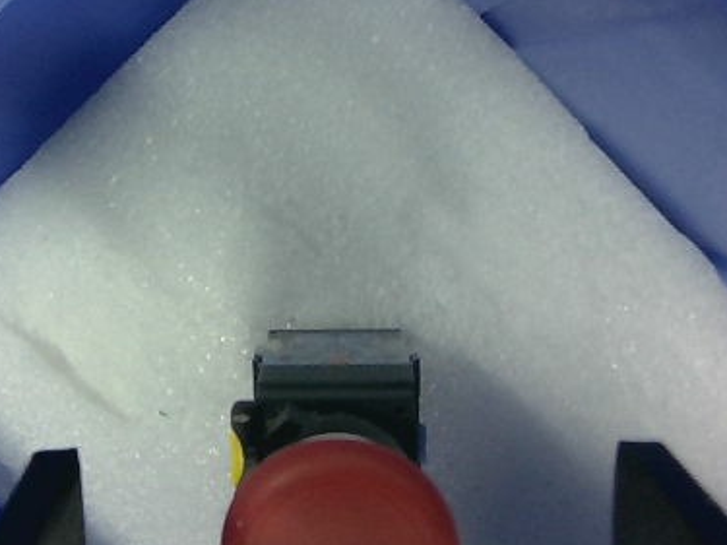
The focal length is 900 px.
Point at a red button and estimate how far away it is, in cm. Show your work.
Position in the image: (338, 526)
Edges: (225, 526), (454, 526)
Size in the image = 454 − 225 = 229 px
True size ≈ 3.6 cm
Distance = focal length × true size ÷ size in the image = 900 × 3.6 ÷ 229 = 14.1 cm
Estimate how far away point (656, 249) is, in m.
0.214
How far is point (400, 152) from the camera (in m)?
0.216
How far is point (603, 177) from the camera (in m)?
0.215
